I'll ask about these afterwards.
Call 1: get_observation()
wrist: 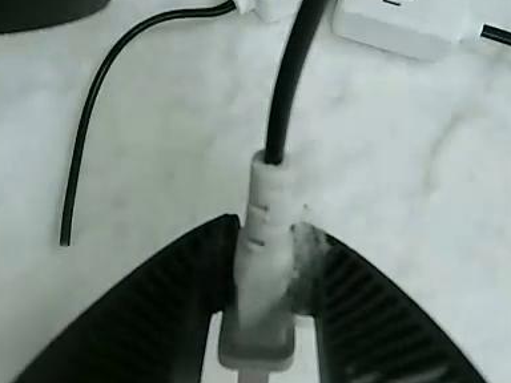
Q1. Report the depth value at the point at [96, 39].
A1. 9.9 inches.

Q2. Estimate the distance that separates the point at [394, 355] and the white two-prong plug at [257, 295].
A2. 1.4 inches.

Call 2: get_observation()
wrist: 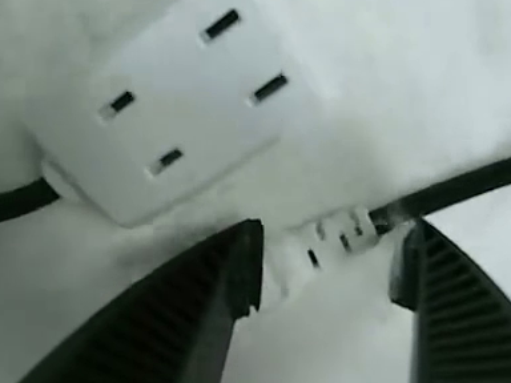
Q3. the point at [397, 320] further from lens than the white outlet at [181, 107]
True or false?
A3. True.

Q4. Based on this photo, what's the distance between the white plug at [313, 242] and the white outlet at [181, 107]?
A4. 1.7 inches.

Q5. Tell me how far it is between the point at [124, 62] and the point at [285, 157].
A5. 1.5 inches.

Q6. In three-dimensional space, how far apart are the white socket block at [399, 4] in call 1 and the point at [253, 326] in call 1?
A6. 6.2 inches.

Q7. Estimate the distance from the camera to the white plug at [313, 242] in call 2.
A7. 5.2 inches.

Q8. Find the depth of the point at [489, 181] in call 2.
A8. 4.7 inches.

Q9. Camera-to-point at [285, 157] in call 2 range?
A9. 4.8 inches.

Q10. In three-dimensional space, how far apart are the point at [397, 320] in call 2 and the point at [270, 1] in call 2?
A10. 3.1 inches.

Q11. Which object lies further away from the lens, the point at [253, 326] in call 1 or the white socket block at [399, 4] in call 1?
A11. The white socket block at [399, 4] in call 1.

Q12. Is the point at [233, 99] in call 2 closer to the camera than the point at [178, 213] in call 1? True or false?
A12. True.

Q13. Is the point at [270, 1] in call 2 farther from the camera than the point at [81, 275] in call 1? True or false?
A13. False.

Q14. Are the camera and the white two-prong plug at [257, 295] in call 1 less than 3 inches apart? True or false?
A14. False.

